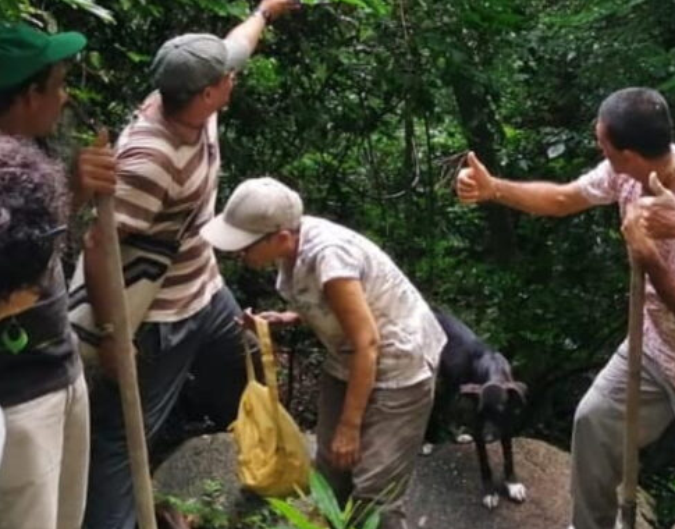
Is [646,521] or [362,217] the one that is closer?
[646,521]

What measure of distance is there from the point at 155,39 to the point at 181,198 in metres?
1.91

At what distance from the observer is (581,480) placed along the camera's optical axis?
193 inches

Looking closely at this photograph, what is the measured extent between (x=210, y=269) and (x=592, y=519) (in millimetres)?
1845

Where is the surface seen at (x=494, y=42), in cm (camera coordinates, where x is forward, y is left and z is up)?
(727, -91, 127)

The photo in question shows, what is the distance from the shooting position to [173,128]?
14.6 feet

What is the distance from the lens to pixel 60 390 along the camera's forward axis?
347 cm

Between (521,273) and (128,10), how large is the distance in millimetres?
3306

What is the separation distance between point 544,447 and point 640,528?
0.96 m

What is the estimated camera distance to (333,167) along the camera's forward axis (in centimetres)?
759

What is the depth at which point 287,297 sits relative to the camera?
183 inches

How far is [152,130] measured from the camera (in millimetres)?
4458

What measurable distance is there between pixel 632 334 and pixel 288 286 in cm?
125

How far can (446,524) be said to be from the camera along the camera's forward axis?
5.85 meters

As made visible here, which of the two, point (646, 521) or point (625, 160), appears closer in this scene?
point (625, 160)

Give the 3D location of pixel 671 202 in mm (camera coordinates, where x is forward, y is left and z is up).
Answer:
(3849, -1030, 190)

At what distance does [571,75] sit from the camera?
7393mm

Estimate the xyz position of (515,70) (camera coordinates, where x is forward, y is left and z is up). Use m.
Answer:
(7.36, -1.04, 1.13)

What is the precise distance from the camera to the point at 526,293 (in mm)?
7979

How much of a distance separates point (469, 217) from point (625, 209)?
3867 mm

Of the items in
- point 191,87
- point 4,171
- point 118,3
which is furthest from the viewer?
point 118,3

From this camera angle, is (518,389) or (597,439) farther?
(518,389)

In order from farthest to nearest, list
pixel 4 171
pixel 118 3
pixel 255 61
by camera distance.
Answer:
1. pixel 255 61
2. pixel 118 3
3. pixel 4 171
